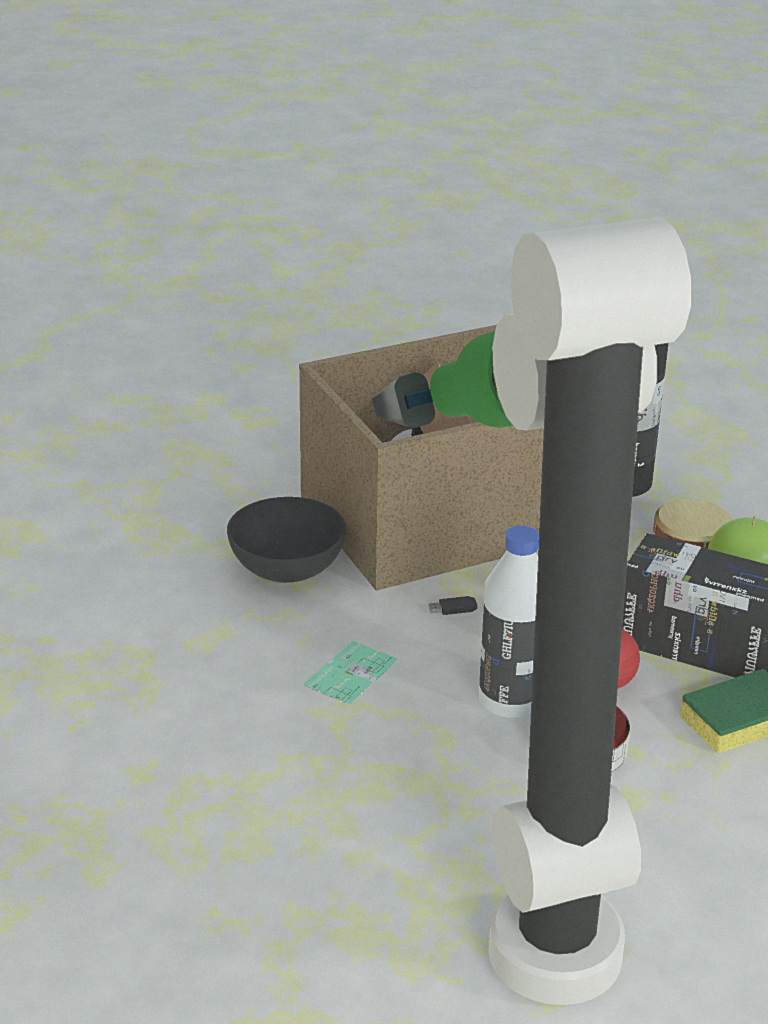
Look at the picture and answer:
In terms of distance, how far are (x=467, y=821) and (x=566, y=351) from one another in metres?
0.566

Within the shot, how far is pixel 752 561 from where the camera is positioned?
5.422 feet

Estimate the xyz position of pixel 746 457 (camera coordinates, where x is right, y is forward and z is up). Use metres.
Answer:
(0.429, 2.011, 0.064)

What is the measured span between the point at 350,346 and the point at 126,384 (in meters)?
0.303

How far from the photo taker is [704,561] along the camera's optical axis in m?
1.651

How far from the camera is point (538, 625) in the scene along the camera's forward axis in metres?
1.174

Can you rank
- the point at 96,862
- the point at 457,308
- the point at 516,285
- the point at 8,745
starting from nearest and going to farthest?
the point at 516,285, the point at 96,862, the point at 8,745, the point at 457,308

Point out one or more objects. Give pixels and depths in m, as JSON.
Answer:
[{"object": "plug", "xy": [454, 605], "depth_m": 1.731}, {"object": "card", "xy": [350, 672], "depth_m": 1.646}]

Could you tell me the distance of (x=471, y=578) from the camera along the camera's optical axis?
1787 mm

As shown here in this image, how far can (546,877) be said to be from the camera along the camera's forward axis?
1233 millimetres

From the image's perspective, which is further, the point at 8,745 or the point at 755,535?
the point at 755,535

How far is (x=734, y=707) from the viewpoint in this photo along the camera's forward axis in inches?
61.71

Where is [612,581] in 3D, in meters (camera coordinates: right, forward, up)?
(0.153, 1.137, -0.047)

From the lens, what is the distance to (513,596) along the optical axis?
1.524 metres

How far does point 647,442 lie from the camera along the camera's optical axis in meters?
1.899

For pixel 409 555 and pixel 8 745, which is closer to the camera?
pixel 8 745

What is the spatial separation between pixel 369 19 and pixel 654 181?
1010mm

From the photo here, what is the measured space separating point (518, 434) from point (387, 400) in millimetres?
395
